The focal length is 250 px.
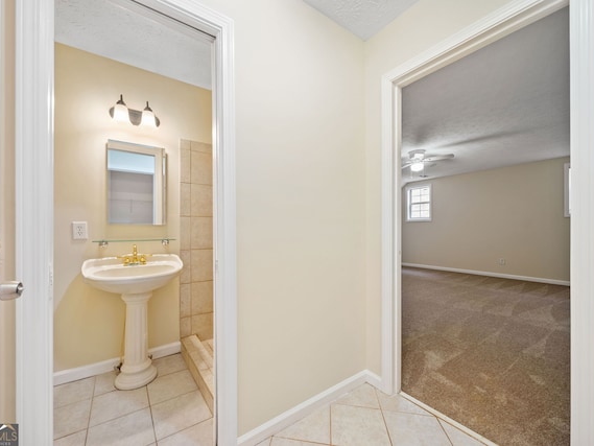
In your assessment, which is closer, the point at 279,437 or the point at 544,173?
the point at 279,437

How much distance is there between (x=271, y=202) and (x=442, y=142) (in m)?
3.88

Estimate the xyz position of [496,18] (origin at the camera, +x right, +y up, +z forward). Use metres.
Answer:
(0.97, 1.00, 1.26)

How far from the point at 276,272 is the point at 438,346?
1975mm

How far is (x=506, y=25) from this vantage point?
4.16ft

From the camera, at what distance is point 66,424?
1367 mm

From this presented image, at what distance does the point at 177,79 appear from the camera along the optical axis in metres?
2.22

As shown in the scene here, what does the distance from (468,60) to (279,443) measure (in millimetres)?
3047

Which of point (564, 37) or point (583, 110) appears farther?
point (564, 37)

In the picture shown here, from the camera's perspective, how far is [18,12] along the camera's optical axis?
79cm

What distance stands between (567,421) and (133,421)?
250 centimetres

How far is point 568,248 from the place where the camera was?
5203 mm

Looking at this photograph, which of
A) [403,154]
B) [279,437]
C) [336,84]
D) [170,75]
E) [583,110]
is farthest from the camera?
[403,154]

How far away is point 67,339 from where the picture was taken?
1740 mm

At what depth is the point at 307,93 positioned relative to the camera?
61.0 inches

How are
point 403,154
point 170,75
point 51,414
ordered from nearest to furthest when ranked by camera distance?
point 51,414 → point 170,75 → point 403,154

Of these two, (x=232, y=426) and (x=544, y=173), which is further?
(x=544, y=173)

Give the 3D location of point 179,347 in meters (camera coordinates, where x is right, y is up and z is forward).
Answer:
(-1.08, -1.13, 2.20)

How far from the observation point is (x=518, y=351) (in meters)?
2.37

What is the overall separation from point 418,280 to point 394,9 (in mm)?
5210

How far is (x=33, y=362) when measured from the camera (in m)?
0.80

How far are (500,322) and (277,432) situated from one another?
3115 millimetres

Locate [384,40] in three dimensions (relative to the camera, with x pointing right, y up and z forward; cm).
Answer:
(60, 126, 174)
